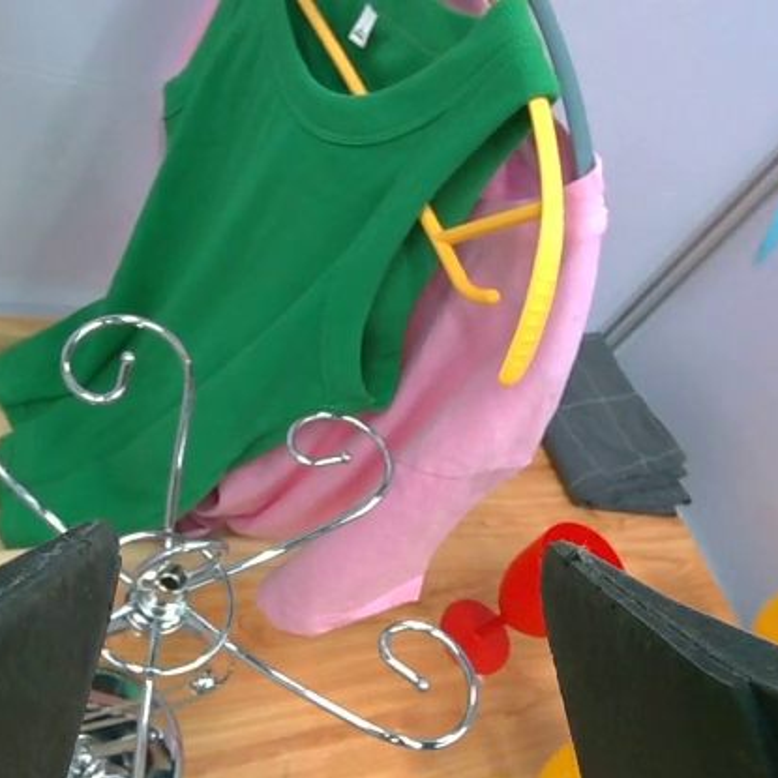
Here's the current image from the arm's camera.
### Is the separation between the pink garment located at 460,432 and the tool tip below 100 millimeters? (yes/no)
no

